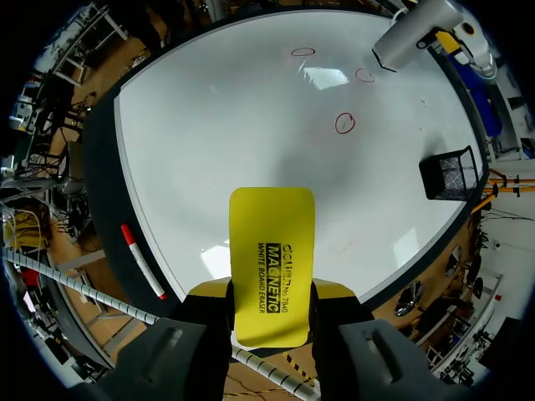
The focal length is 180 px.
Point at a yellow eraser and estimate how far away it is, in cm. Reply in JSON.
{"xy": [272, 219], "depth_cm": 9.0}
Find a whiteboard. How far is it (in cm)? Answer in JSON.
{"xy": [281, 99], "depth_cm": 22.1}
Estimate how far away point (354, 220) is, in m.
0.230
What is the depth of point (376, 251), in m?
0.233
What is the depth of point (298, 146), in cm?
22.4
